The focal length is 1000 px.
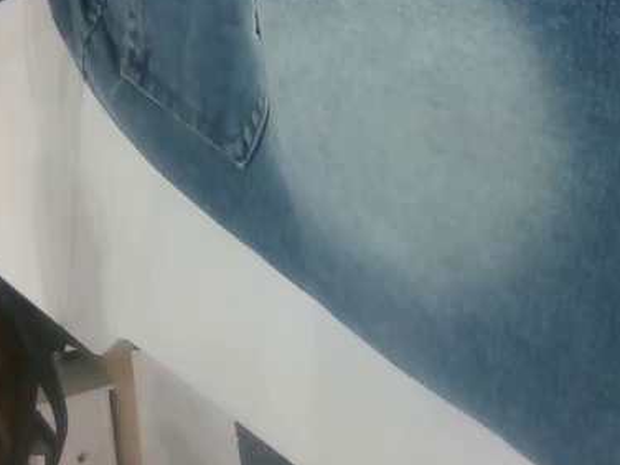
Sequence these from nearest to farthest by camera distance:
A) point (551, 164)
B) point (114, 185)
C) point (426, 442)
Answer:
1. point (551, 164)
2. point (426, 442)
3. point (114, 185)

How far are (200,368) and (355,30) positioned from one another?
0.224 m

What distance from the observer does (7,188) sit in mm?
656

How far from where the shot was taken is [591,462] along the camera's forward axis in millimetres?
210

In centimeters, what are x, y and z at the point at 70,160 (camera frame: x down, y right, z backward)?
(-3.8, -12.5, -53.6)

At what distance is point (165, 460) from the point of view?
1.488m

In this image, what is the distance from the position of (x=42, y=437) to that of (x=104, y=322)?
65.17 inches

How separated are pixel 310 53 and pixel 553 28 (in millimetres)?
76

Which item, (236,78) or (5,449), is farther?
(5,449)

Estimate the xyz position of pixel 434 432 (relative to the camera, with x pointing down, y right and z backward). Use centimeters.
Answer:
(5.8, 3.6, -29.0)

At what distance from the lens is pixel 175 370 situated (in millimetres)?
456

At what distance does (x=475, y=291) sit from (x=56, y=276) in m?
0.406

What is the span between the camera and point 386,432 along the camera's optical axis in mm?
312

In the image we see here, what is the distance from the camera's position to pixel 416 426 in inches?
11.69

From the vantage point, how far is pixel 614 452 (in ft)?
0.671

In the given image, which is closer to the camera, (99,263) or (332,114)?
(332,114)

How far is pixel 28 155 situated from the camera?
603 mm

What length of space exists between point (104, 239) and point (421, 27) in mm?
314

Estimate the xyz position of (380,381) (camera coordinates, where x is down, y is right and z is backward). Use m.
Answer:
(0.046, 0.022, -0.310)

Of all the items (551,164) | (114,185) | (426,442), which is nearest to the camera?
(551,164)

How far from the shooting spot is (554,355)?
215 mm

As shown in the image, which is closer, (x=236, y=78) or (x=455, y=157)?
(x=455, y=157)

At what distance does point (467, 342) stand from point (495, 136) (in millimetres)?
51
